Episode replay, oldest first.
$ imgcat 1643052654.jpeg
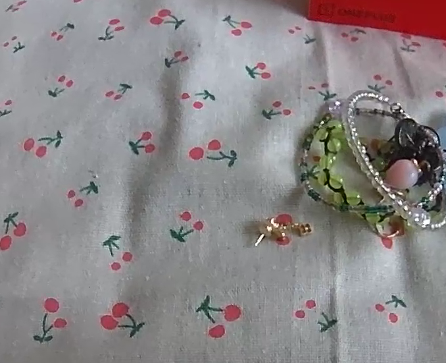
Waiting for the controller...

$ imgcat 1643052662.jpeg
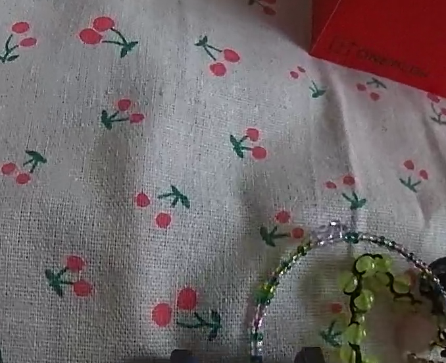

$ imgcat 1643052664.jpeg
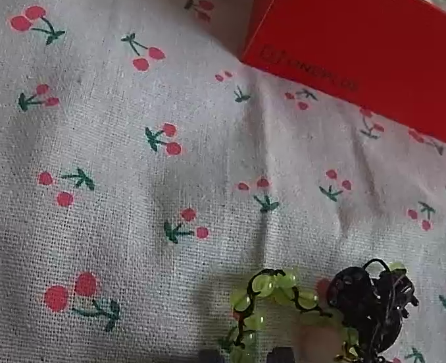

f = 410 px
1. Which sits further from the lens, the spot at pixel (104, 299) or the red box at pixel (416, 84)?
red box at pixel (416, 84)
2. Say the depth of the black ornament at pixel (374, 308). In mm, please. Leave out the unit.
125
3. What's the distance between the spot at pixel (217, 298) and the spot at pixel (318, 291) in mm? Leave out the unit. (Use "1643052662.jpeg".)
29
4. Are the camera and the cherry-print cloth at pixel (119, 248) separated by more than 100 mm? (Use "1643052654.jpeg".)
yes
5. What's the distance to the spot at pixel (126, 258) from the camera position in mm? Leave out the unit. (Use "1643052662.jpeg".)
121
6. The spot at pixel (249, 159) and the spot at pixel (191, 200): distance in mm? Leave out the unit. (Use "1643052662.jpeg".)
23
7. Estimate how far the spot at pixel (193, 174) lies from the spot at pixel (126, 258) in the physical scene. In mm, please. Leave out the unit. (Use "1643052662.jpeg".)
31
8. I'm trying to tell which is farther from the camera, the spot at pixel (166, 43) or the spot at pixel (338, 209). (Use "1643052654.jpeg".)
spot at pixel (166, 43)
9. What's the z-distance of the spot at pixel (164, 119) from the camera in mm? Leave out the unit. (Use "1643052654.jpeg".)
211
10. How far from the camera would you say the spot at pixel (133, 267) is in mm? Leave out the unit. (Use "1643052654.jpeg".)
181
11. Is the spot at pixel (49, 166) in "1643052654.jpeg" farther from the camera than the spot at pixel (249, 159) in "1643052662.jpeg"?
yes
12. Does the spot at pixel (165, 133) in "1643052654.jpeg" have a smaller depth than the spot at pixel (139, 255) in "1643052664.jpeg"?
no
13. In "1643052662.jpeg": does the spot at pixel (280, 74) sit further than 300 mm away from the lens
no
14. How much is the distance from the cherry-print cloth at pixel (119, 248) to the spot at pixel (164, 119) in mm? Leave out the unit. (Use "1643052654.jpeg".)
61
